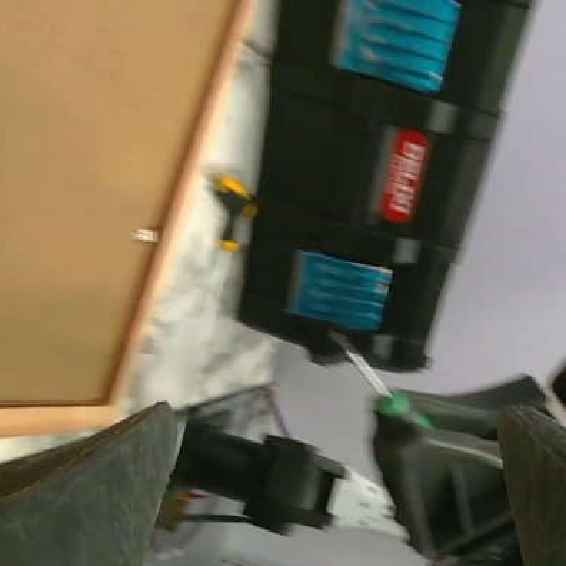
whats the distance gripper tips -> the brown backing board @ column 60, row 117
Roughly is fine.
~0.20 m
Is the green-handled screwdriver right of the gripper or left of it?
right
How far is the green-handled screwdriver beyond where the jaws currently end, along the gripper axis? Roughly is fine.
~0.05 m
